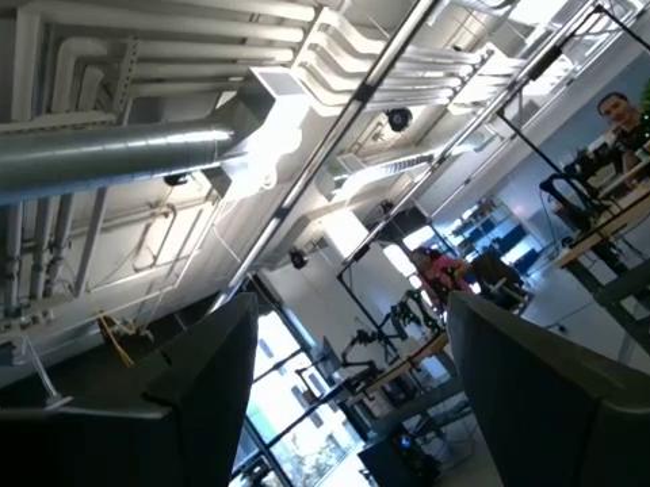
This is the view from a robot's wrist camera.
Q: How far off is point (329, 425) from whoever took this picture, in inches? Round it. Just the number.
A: 155
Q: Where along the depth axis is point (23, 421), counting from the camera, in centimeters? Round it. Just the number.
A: 3
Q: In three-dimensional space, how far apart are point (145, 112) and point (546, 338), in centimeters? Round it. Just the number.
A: 258
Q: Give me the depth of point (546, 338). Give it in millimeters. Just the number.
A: 81
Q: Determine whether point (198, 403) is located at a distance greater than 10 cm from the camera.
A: No
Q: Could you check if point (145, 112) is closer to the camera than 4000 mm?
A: Yes
